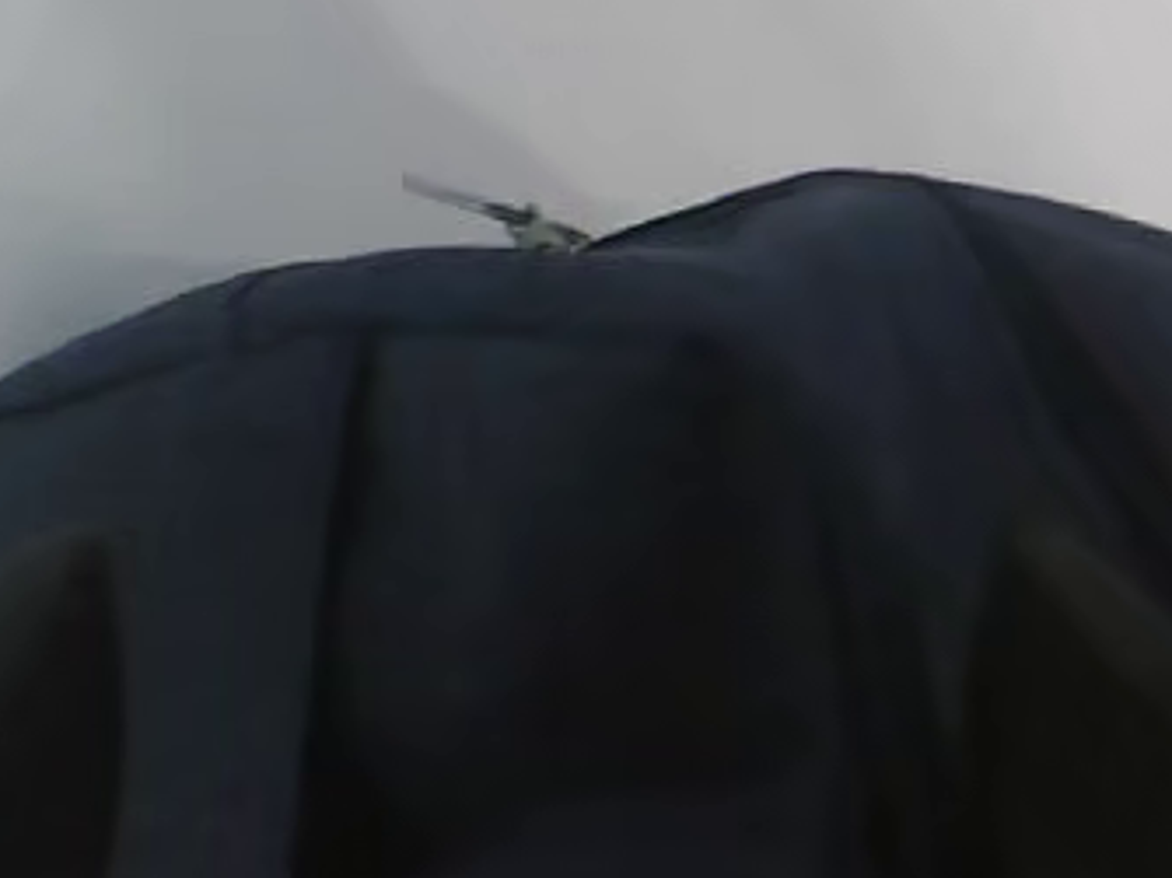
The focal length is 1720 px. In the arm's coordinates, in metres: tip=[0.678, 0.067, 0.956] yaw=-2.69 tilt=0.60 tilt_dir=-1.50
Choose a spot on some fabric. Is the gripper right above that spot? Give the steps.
Fabric: at (1054, 648)
Spot straight below the gripper: (259, 568)
Gap right in the image ≈ 0.024 m
Gap up in the image ≈ 0.002 m
Image right, in the arm's axes = (cos(yaw), sin(yaw)) = (cos(-2.69), sin(-2.69)) = (-0.900, -0.436)
Image up, in the arm's axes = (-sin(yaw), cos(yaw)) = (0.436, -0.900)
Move = gap right * image right + gap up * image up = 0.024 * (-0.900, -0.436) + 0.002 * (0.436, -0.900) = (-0.021, -0.012) m
Target = tip + move = (0.678, 0.067) + (-0.021, -0.012) = (0.657, 0.055) m
Length of the move = sqrt((-0.021)^2 + (-0.012)^2) = 0.024 m
Lined up (within 0.02 m)? 0.024 >= 0.02, so no
